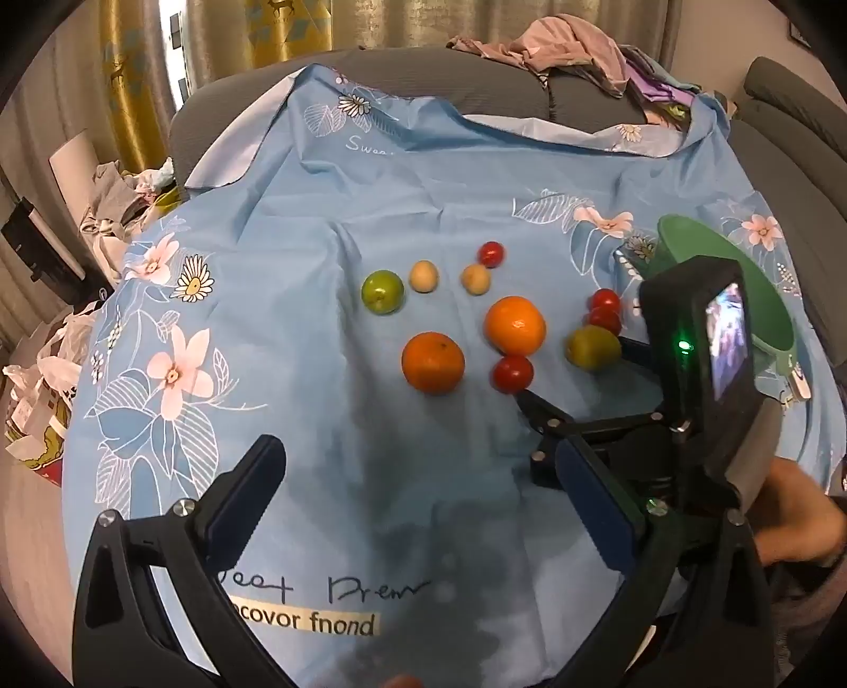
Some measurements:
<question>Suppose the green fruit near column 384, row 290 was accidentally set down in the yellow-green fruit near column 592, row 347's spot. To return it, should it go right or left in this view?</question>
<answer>Left.</answer>
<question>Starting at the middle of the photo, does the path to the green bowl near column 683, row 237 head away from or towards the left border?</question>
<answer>Away from.</answer>
